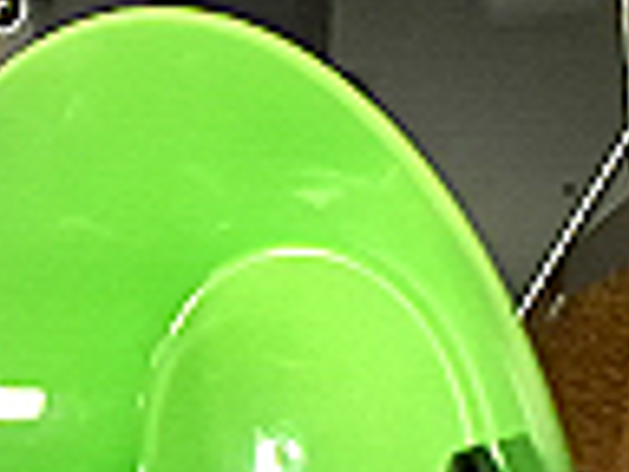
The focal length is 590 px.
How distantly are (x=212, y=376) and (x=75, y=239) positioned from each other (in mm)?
60

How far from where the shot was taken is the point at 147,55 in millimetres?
166

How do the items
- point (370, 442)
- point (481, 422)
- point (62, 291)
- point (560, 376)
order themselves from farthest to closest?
point (560, 376), point (62, 291), point (370, 442), point (481, 422)

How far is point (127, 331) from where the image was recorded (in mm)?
202

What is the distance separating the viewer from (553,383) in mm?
661

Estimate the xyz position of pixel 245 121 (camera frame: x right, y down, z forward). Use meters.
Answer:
(-0.019, -0.032, 0.168)

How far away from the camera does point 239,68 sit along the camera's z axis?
0.512ft

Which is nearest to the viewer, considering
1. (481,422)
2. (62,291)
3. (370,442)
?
(481,422)

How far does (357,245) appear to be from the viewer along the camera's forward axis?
17.2cm

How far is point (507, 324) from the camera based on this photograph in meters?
0.114

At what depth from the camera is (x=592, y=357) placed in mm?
625

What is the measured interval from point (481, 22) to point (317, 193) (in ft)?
1.002

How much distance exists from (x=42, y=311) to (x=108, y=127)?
2.43 inches

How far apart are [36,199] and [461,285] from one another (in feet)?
0.437

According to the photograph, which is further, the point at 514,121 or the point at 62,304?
the point at 514,121

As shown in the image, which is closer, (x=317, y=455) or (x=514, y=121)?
(x=317, y=455)

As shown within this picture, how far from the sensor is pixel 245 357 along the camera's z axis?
0.188 metres

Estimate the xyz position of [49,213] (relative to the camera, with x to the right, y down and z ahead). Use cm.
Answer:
(-7.9, -0.7, 19.4)

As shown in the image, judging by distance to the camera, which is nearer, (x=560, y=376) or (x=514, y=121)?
(x=514, y=121)

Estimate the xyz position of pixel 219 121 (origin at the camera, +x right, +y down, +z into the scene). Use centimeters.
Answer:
(-2.6, -3.2, 17.2)

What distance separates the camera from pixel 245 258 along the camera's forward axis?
0.195m

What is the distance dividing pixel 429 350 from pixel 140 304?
0.096 meters

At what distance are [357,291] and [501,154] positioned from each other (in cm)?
26.2
